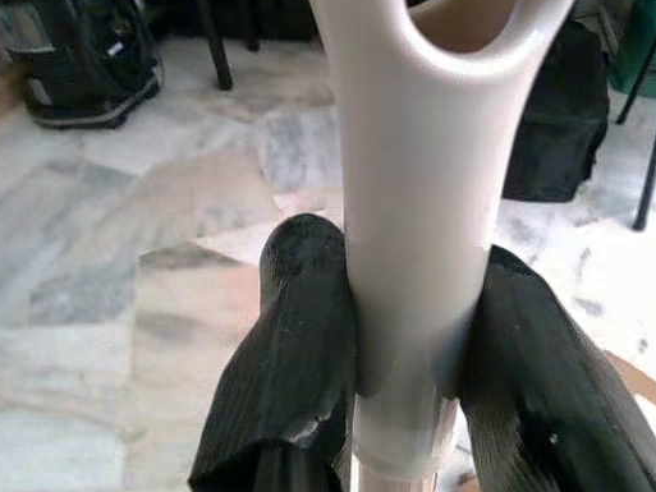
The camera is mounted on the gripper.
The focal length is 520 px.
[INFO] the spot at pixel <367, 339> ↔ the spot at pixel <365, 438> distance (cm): 3.1
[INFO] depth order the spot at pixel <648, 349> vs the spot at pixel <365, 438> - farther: spot at pixel <648, 349>
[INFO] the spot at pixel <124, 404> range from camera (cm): 87.2
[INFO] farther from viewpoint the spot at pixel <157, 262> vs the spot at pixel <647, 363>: spot at pixel <157, 262>
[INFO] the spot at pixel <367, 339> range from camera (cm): 7.8
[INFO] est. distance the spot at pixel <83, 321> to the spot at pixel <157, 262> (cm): 16.7
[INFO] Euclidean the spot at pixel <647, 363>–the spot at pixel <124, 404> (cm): 85.6
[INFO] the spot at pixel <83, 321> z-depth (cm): 98.1
